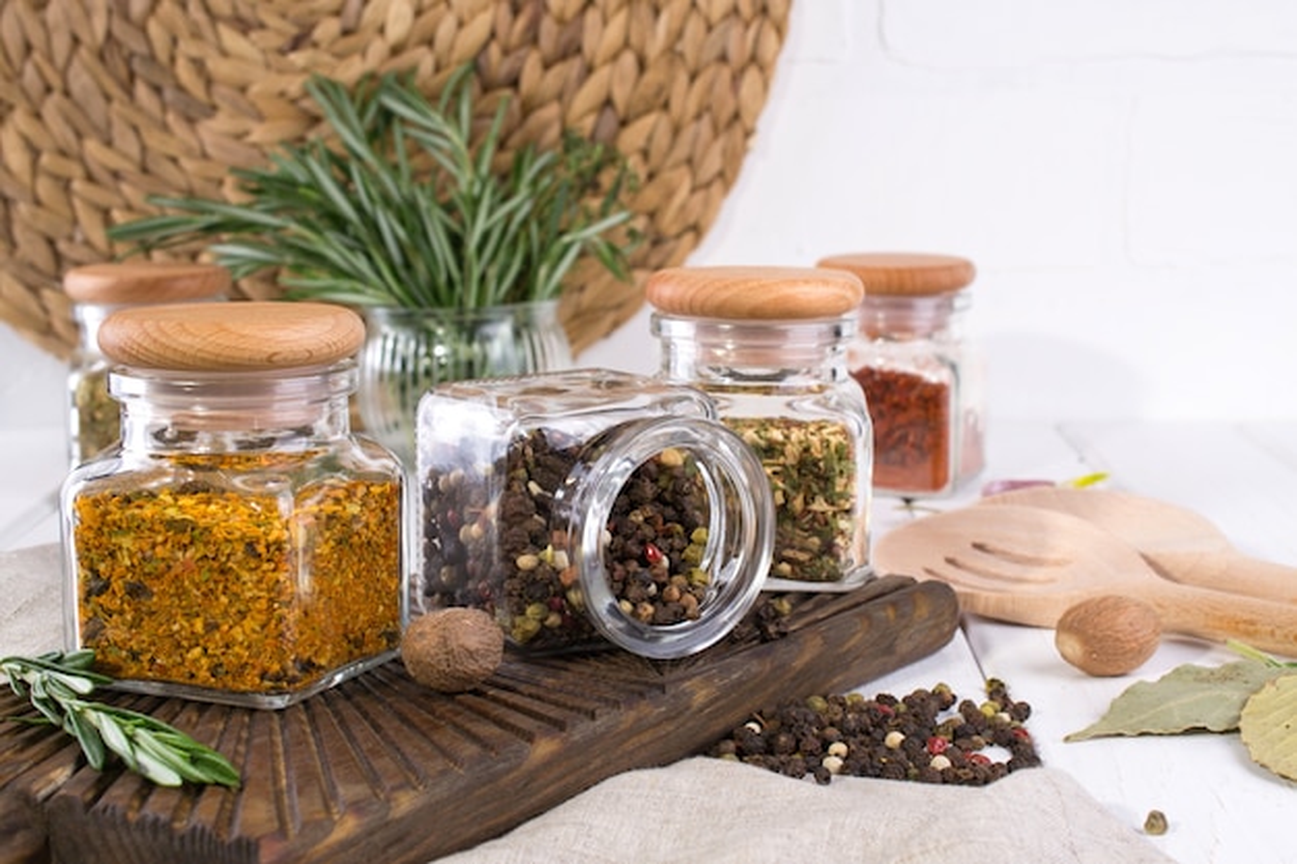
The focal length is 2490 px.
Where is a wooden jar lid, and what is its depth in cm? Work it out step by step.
Position in the image: (231, 336)
Edges: (100, 338), (363, 334)
Apparent size = √((363 − 100)² + (338 − 334)²) = 263 px
Actual size ≈ 5.6 cm
Distance from the camera = focal length × actual size ÷ apparent size = 2490 × 5.6 ÷ 263 = 53.0 cm
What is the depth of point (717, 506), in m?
0.586
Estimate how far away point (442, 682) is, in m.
0.531
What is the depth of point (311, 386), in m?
0.546
